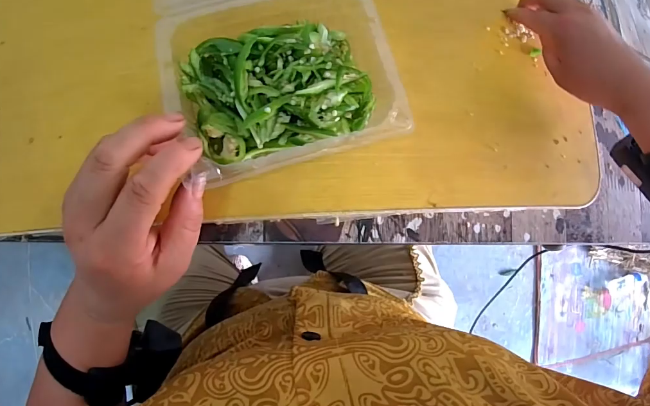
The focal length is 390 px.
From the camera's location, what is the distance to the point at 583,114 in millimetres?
306

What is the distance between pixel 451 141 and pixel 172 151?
0.192 m

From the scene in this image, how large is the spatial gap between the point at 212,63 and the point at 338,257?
348mm

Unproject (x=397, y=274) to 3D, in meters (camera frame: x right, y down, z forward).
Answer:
(0.092, 0.091, 0.492)

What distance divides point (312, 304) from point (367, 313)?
0.042 metres

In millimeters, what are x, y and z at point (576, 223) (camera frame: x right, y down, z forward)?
(225, 14, 302)

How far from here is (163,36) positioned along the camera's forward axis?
0.679 ft

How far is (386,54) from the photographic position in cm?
22.5

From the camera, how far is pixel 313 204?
0.828 feet

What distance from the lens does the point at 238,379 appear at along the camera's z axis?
0.632 ft

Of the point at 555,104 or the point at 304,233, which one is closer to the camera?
the point at 304,233

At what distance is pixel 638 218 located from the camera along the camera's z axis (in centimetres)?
32.1

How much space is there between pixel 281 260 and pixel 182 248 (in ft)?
2.573

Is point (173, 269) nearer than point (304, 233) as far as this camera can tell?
Yes

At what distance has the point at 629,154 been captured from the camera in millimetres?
260

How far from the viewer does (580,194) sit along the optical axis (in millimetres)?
295

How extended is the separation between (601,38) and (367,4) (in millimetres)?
175

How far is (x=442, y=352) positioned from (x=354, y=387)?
0.169 ft

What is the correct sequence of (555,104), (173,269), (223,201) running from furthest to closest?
(555,104)
(223,201)
(173,269)

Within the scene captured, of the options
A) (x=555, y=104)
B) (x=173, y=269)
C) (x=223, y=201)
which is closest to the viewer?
(x=173, y=269)

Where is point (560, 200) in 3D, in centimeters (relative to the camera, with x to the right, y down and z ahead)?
(19.7, -0.6, 28.8)

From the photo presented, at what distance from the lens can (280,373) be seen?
0.197 m
